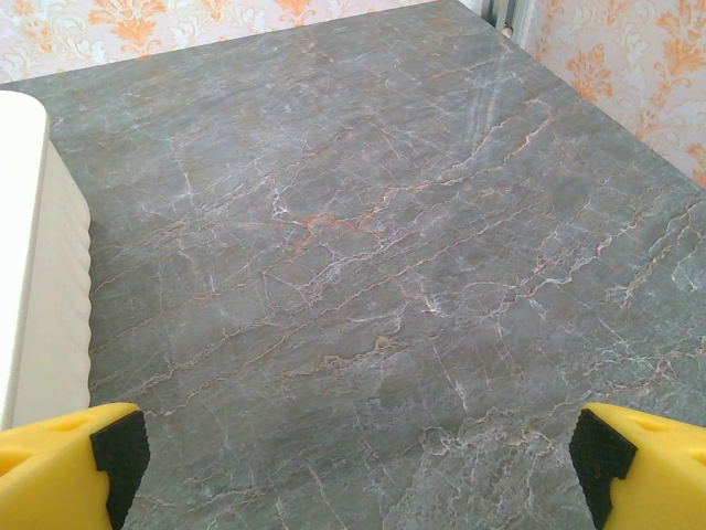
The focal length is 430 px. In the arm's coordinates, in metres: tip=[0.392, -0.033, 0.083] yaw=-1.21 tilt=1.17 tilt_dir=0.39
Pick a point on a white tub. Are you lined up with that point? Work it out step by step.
White tub: pixel (45, 282)
Going straight down, the gripper lands at: (376, 499)
Gap right in the image ≈ -0.113 m
Gap up in the image ≈ 0.061 m
Image right, in the arm's axes = (cos(yaw), sin(yaw)) = (cos(-1.21), sin(-1.21)) = (0.353, -0.936)
Image up, in the arm's axes = (-sin(yaw), cos(yaw)) = (0.936, 0.353)
Move = gap right * image right + gap up * image up = -0.113 * (0.353, -0.936) + 0.061 * (0.936, 0.353) = (0.017, 0.127) m
Target = tip + move = (0.392, -0.033) + (0.017, 0.127) = (0.409, 0.094) m
Length of the move = sqrt(0.017^2 + 0.127^2) = 0.128 m
Lined up (within 0.02 m)? 0.128 >= 0.02, so no
